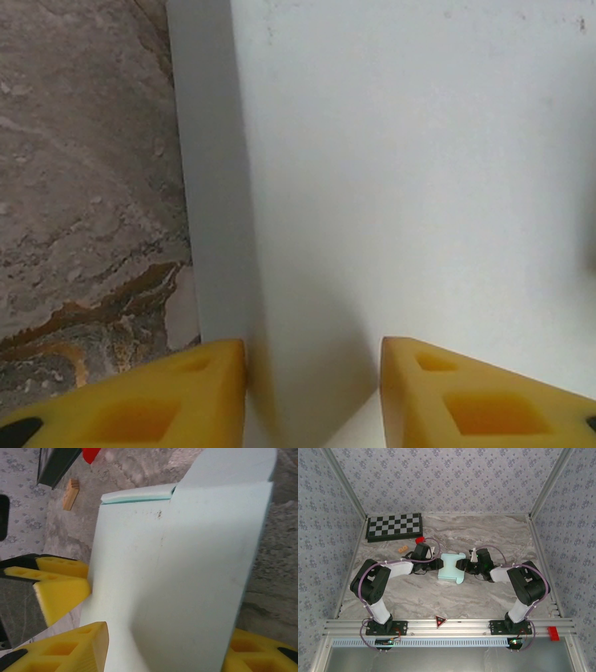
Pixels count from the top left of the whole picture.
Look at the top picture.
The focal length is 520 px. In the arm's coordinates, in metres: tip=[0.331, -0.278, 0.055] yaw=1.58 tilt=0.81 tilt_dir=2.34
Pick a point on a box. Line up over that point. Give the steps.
Box: pixel (405, 144)
Going straight down, the gripper lands at: (311, 368)
Offset right in the picture: about 0.017 m
Offset up in the picture: about 0.041 m
Picture right, in the arm's axes = (cos(yaw), sin(yaw)) = (cos(1.58), sin(1.58)) = (-0.009, 1.000)
Picture up, in the arm's axes = (-sin(yaw), cos(yaw)) = (-1.000, -0.009)
Move = offset right * picture right + offset up * picture up = 0.017 * (-0.009, 1.000) + 0.041 * (-1.000, -0.009) = (-0.041, 0.017) m
Goal = tip + move = (0.331, -0.278) + (-0.041, 0.017) = (0.290, -0.261) m
Length of the move = sqrt((-0.041)^2 + 0.017^2) = 0.044 m
Lined up already (within 0.02 m)? 0.044 >= 0.02, so no
